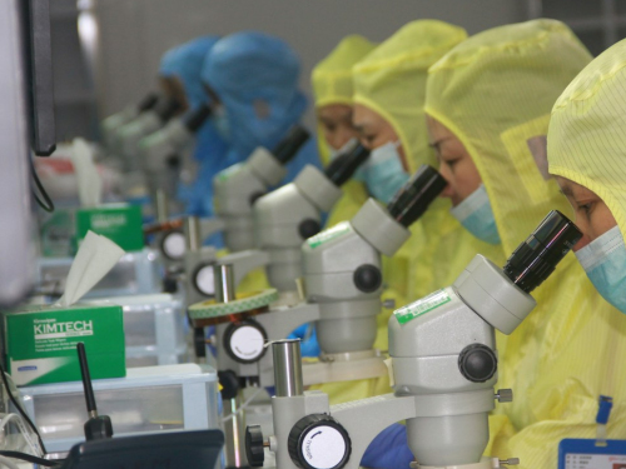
The picture puts the green and white box at (60, 340) at a depth of 1.76 m.
Measured from the camera, the microscope at (418, 399) is 1.64 m away.
